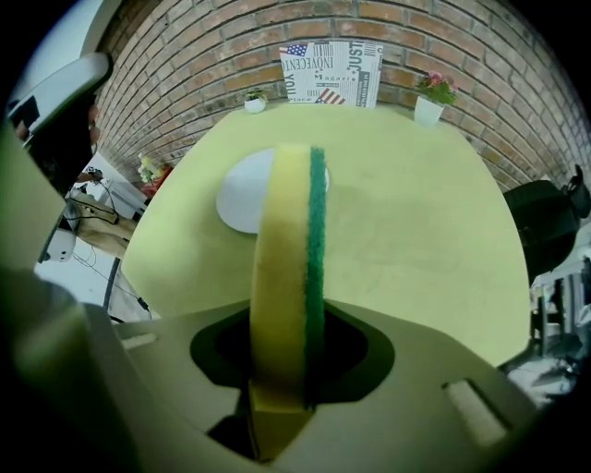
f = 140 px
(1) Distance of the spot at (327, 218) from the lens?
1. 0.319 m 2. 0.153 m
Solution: 2. 0.153 m
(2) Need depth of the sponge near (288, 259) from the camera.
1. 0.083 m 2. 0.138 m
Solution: 1. 0.083 m
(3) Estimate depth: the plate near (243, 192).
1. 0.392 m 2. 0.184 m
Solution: 2. 0.184 m
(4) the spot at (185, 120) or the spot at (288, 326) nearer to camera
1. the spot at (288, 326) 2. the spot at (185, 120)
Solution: 1. the spot at (288, 326)
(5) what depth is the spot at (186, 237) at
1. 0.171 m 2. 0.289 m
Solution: 1. 0.171 m
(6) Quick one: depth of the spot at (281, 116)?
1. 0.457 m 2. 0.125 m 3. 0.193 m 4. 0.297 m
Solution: 4. 0.297 m
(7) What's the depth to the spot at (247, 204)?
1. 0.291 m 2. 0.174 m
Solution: 2. 0.174 m
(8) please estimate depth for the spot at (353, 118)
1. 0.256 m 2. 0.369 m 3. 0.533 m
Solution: 1. 0.256 m
